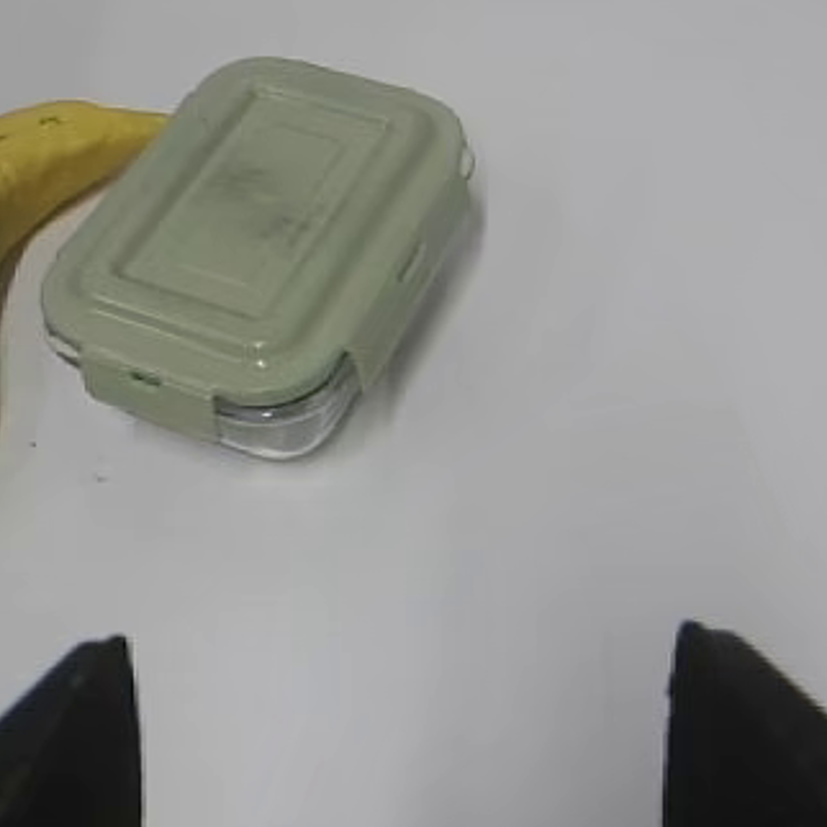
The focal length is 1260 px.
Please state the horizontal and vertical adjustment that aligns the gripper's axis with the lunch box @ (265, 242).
Left: 3.7 centimeters, down: 2.8 centimeters.

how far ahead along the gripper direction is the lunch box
Around 29.2 centimeters.

